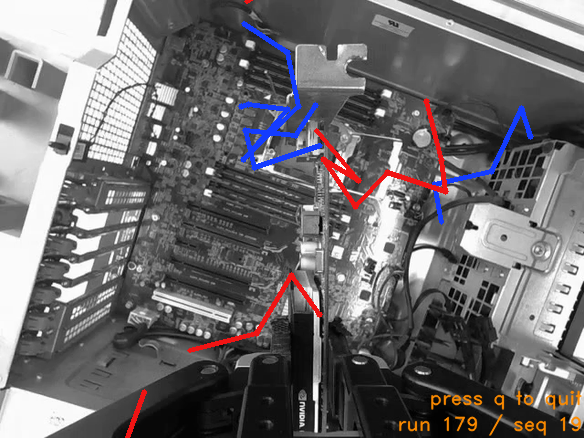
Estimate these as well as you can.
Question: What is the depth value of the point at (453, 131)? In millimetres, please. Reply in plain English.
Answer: Maybe 398 mm.

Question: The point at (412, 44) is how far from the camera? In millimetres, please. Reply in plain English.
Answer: Estimated at 283 mm.

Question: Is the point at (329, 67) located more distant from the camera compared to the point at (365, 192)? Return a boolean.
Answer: false

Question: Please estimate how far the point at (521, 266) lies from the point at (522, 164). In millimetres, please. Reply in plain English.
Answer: Roughly 104 mm.

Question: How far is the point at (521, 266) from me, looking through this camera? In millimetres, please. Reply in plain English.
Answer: It's 318 mm away.

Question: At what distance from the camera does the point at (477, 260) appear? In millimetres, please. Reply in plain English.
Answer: Roughly 370 mm.

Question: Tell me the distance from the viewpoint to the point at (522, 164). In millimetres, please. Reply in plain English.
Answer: Depth: 351 mm.

